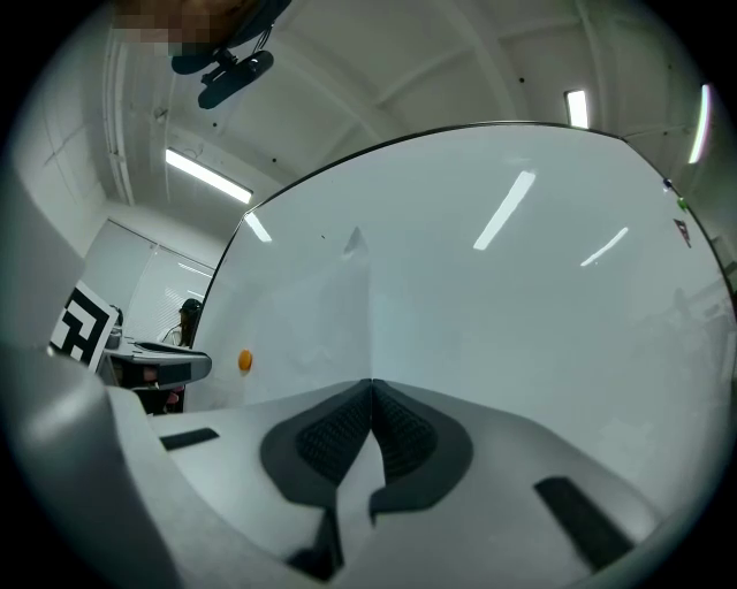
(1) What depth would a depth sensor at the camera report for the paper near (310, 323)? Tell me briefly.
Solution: Around 0.175 m.
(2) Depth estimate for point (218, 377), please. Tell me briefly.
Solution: About 0.225 m.
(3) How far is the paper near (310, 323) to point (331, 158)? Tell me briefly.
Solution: Just about 2.894 m.
